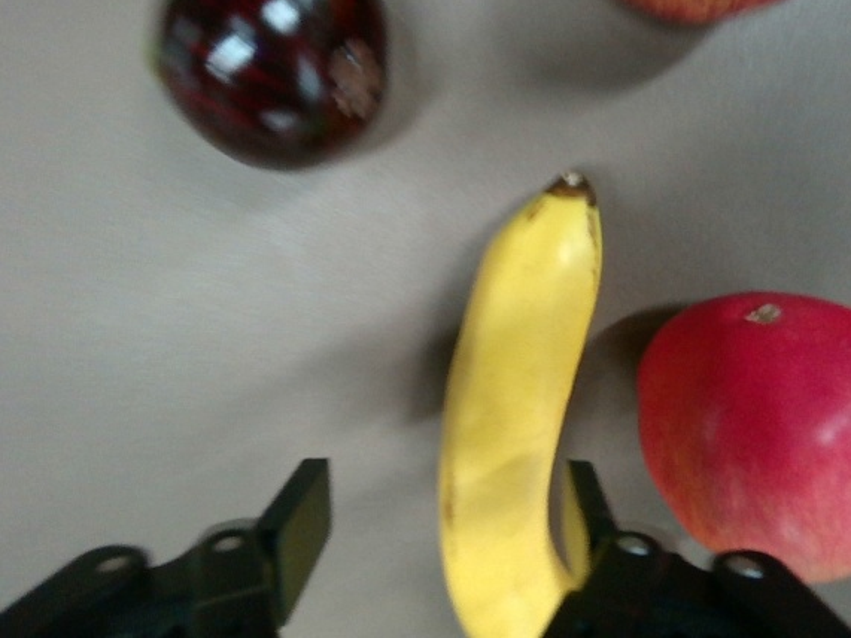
Measured from the fingertips, the apple is 5.1 inches away.
Measured from the fingertips, the banana is 1.3 inches away.
